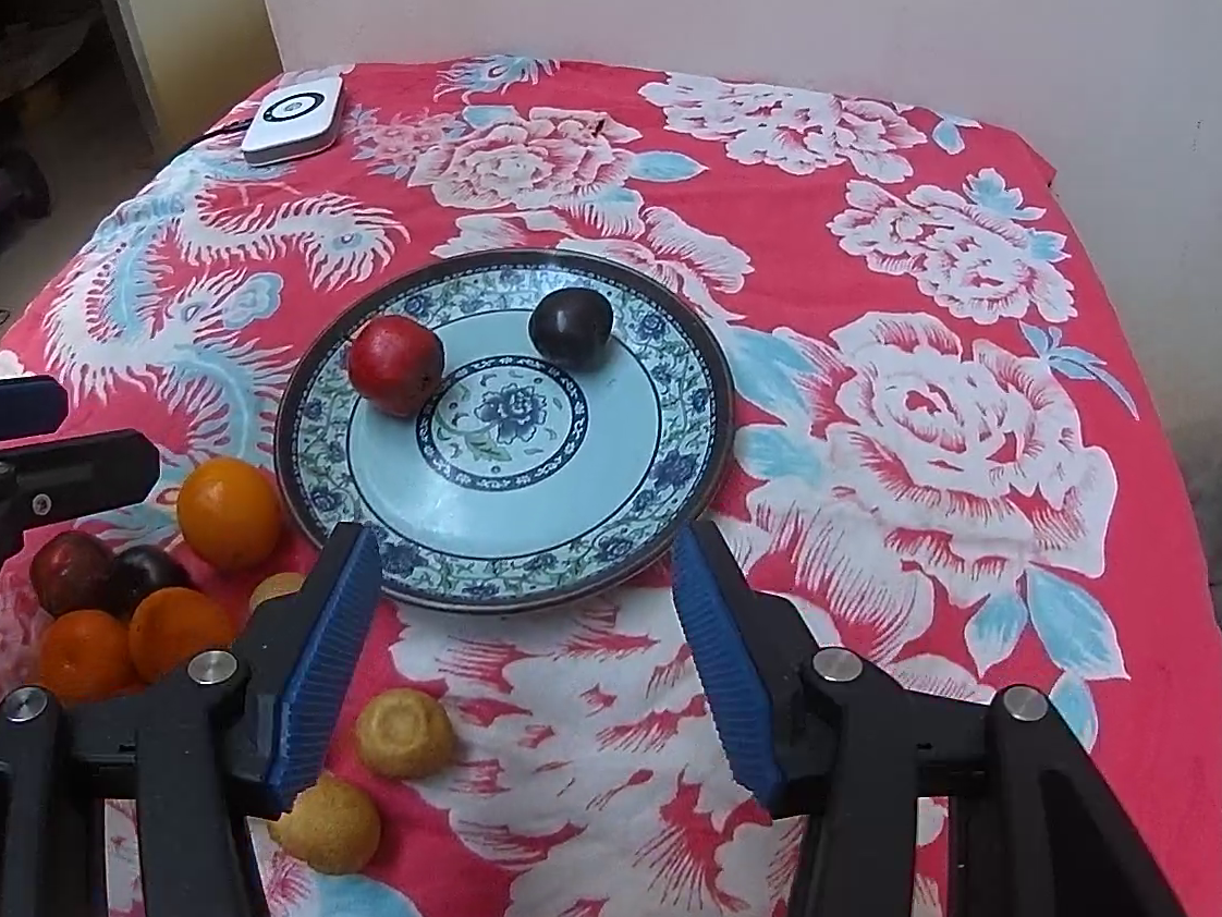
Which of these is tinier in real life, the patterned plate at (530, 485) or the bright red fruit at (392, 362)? The bright red fruit.
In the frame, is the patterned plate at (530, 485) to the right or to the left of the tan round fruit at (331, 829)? Right.
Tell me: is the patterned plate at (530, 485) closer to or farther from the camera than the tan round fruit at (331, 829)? Farther.
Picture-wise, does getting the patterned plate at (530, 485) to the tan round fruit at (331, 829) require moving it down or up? Down.
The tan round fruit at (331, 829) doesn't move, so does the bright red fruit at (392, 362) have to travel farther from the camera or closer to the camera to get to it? Closer.
